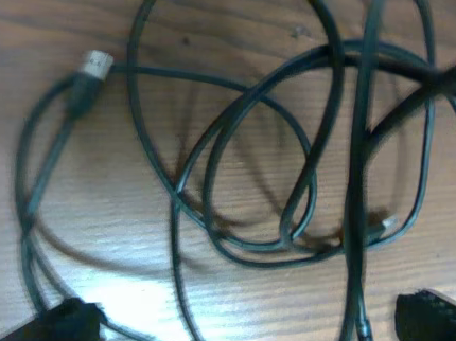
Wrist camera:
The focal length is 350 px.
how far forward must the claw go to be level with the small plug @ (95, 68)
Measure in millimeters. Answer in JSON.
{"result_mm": 111}
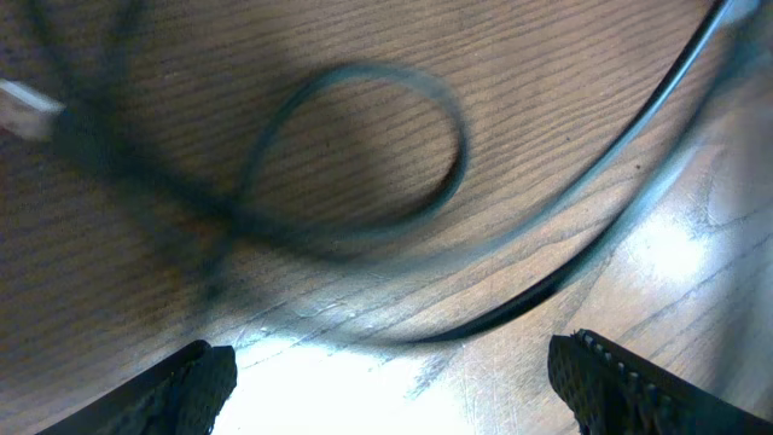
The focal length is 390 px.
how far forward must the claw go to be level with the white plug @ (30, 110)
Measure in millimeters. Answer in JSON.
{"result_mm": 40}
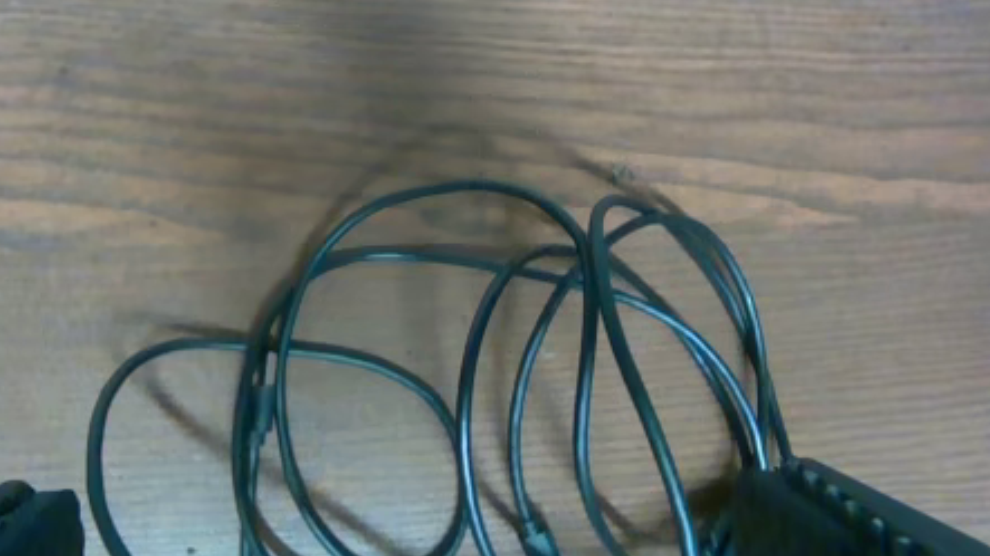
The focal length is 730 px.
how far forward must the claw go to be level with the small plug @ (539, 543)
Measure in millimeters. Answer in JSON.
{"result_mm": 130}
